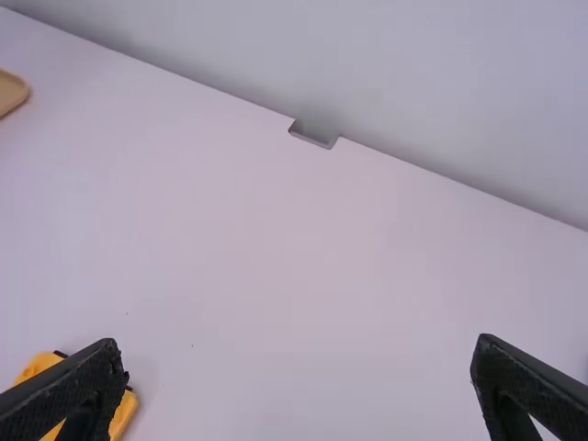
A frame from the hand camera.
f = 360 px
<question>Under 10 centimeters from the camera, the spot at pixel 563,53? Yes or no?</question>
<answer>No</answer>
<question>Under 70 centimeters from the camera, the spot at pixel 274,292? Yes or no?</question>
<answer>Yes</answer>
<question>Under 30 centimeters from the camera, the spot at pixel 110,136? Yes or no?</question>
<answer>No</answer>
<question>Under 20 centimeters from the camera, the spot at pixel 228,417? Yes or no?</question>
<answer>No</answer>
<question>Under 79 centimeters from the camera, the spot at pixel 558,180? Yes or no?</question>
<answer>Yes</answer>
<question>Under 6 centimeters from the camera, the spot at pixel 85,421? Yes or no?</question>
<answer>No</answer>
